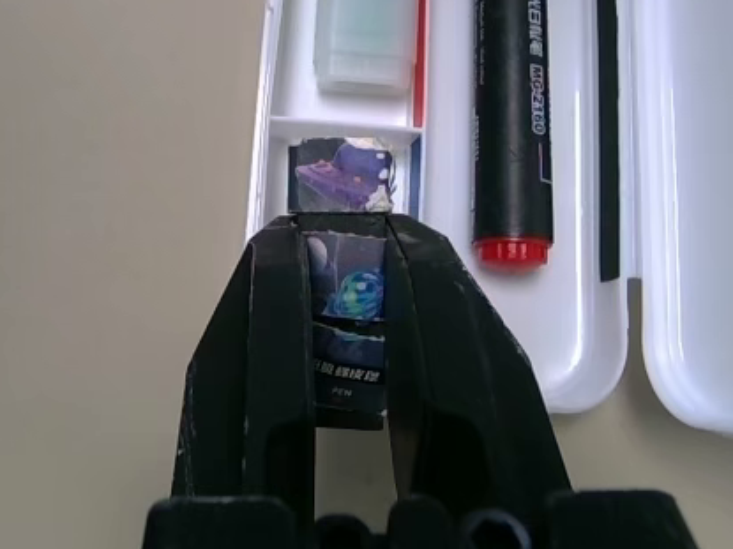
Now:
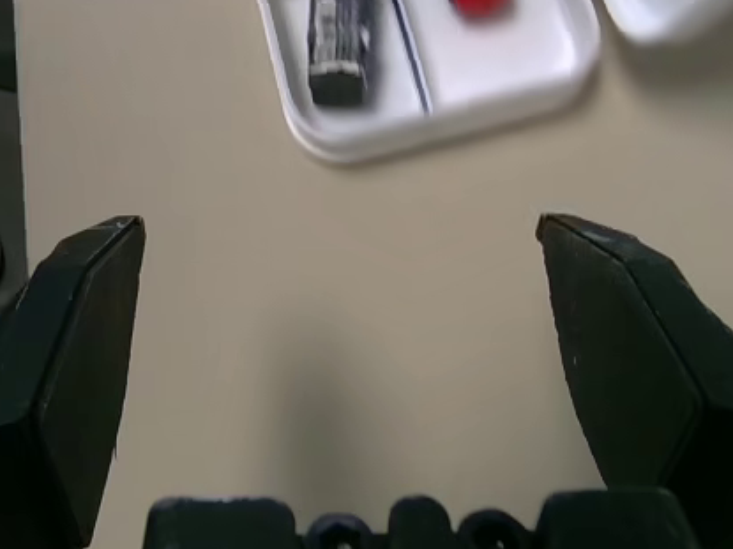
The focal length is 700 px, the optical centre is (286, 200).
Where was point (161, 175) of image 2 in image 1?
[65, 334]
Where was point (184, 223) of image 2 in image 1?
[75, 408]
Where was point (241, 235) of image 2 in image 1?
[139, 447]
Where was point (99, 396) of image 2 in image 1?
on the gripper
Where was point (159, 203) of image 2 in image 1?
[52, 371]
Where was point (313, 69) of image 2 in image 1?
hidden
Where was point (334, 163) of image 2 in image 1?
hidden
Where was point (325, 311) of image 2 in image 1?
out of view
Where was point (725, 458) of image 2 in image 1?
on the gripper
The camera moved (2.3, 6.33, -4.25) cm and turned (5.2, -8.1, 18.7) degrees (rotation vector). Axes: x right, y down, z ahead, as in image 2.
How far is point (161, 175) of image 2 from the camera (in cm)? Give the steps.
Match in image 1: (65, 334)
Lens distortion: small
Without the rotation = (65, 334) rotated by (-5.2, 8.1, -18.7) degrees = (228, 444)
Shift in y = 444 - 175 = 269 px
Pixels from centre = 444 - 200 = 244 px
Depth = (focal length * move down - pixels from centre * move ahead) / shift = (700 * 6.33 - 244 * (-4.25)) / 269 = (4431 - (-1037)) / 269 = 5468 / 269 = 20.3 cm
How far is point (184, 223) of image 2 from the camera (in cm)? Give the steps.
Match in image 1: (75, 408)
Lens distortion: small
Without the rotation = (75, 408) rotated by (-5.2, 8.1, -18.7) degrees = (260, 514)
Shift in y = 514 - 223 = 291 px
Pixels from centre = 514 - 200 = 314 px
Depth = (focal length * move down - pixels from centre * move ahead) / shift = (700 * 6.33 - 314 * (-4.25)) / 291 = (4431 - (-1334.5)) / 291 = 5765.5 / 291 = 19.8 cm
